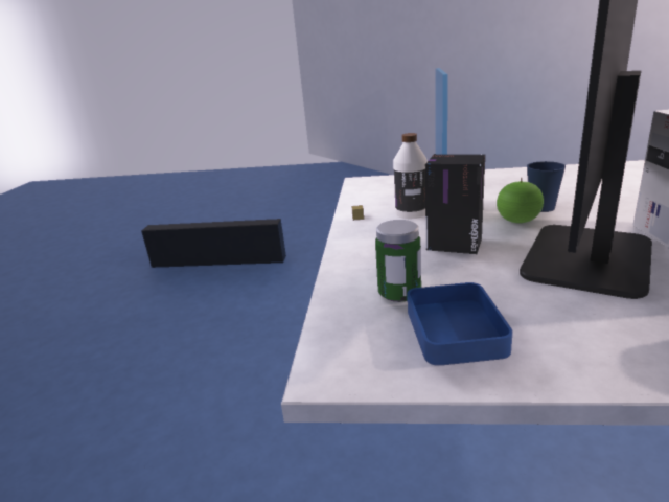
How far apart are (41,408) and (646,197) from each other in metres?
2.219

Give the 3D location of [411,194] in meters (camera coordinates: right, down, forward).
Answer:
(0.156, -0.116, 0.965)

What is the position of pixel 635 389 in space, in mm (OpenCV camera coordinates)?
(313, 144, 494)

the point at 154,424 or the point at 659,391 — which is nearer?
the point at 659,391

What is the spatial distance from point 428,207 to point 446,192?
0.042m

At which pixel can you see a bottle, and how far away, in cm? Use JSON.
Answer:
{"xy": [410, 179], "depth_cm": 95.2}

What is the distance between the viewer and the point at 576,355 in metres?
0.552

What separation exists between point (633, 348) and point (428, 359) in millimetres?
239

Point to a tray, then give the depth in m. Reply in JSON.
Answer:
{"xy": [458, 322], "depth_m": 0.627}

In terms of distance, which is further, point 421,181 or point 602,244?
point 421,181

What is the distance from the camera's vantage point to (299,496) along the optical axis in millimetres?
1479

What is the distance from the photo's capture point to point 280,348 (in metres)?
2.191

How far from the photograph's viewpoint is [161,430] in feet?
5.867

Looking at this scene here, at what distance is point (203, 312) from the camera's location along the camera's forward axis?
100.61 inches

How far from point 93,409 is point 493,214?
1.771 m

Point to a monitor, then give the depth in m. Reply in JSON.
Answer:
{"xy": [627, 247], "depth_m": 0.764}

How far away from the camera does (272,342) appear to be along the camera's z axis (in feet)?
7.358

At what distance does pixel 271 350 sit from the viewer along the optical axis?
2183mm

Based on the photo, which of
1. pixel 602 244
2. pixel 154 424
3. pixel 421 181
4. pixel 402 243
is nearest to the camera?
pixel 402 243

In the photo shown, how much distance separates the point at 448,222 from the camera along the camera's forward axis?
2.641ft

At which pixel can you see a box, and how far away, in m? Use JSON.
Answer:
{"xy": [455, 202], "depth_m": 0.786}
